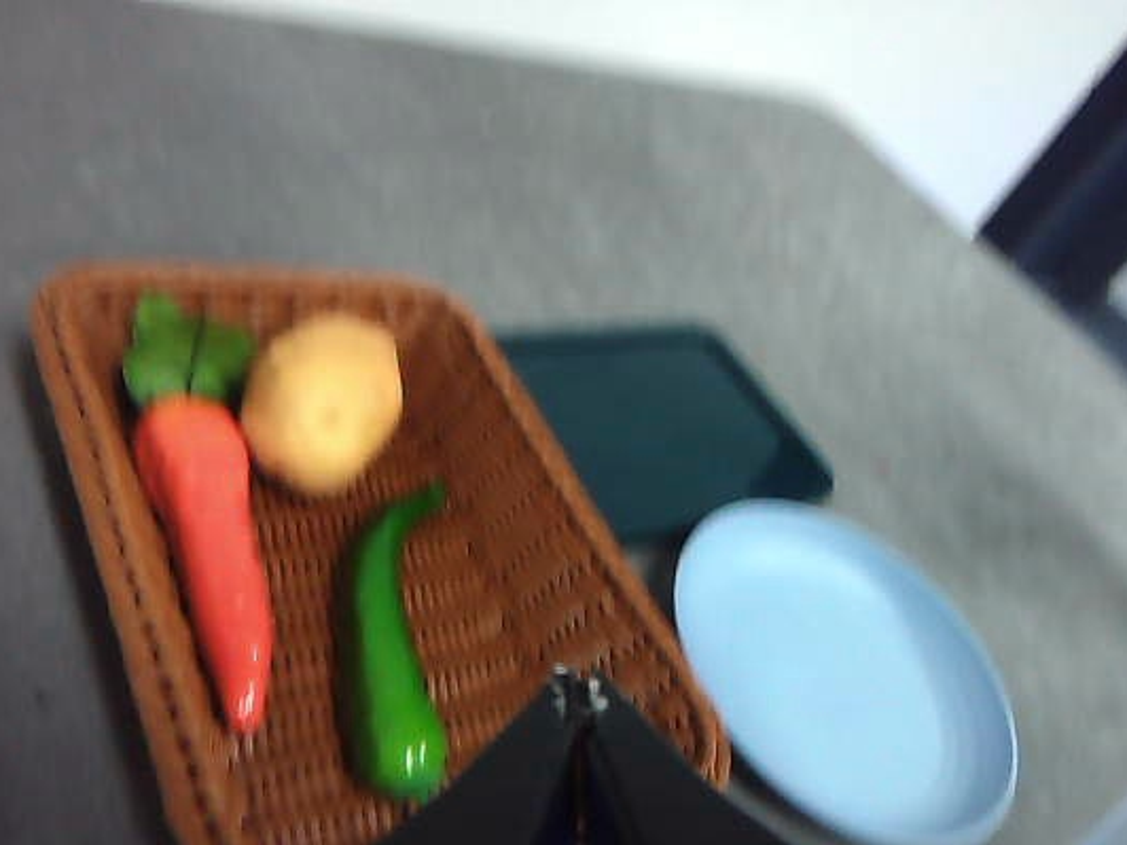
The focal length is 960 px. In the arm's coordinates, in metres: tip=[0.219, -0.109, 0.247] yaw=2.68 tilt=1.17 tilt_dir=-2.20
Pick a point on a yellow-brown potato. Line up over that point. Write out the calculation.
Yellow-brown potato: pixel (325, 401)
Going straight down, the gripper lands: below the picture
Gap right in the picture ~ -0.045 m
Gap up in the picture ~ 0.234 m
Picture right, in the arm's axes = (cos(yaw), sin(yaw)) = (cos(2.68), sin(2.68)) = (-0.895, 0.445)
Picture up, in the arm's axes = (-sin(yaw), cos(yaw)) = (-0.445, -0.895)
Move = gap right * picture right + gap up * picture up = -0.045 * (-0.895, 0.445) + 0.234 * (-0.445, -0.895) = (-0.064, -0.229) m
New position = tip + move = (0.219, -0.109) + (-0.064, -0.229) = (0.155, -0.338) m
Length of the move = sqrt((-0.064)**2 + (-0.229)**2) = 0.238 m
Lined up already (within 0.02 m)? 0.238 >= 0.02, so no
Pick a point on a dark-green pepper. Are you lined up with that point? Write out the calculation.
Dark-green pepper: pixel (384, 659)
Going straight down, the gripper lands: below the picture
Gap right in the picture ~ -0.001 m
Gap up in the picture ~ 0.139 m
Picture right, in the arm's axes = (cos(yaw), sin(yaw)) = (cos(2.68), sin(2.68)) = (-0.895, 0.445)
Picture up, in the arm's axes = (-sin(yaw), cos(yaw)) = (-0.445, -0.895)
Move = gap right * picture right + gap up * picture up = -0.001 * (-0.895, 0.445) + 0.139 * (-0.445, -0.895) = (-0.061, -0.125) m
New position = tip + move = (0.219, -0.109) + (-0.061, -0.125) = (0.158, -0.234) m
Length of the move = sqrt((-0.061)**2 + (-0.125)**2) = 0.139 m
Lined up (within 0.02 m)? 0.139 >= 0.02, so no
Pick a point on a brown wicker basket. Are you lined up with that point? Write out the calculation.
Brown wicker basket: pixel (121, 615)
Going straight down, the gripper lands: below the picture
Gap right in the picture ~ -0.085 m
Gap up in the picture ~ 0.122 m
Picture right, in the arm's axes = (cos(yaw), sin(yaw)) = (cos(2.68), sin(2.68)) = (-0.895, 0.445)
Picture up, in the arm's axes = (-sin(yaw), cos(yaw)) = (-0.445, -0.895)
Move = gap right * picture right + gap up * picture up = -0.085 * (-0.895, 0.445) + 0.122 * (-0.445, -0.895) = (0.022, -0.147) m
New position = tip + move = (0.219, -0.109) + (0.022, -0.147) = (0.241, -0.256) m
Length of the move = sqrt(0.022**2 + (-0.147)**2) = 0.149 m
Lined up (within 0.02 m)? 0.149 >= 0.02, so no
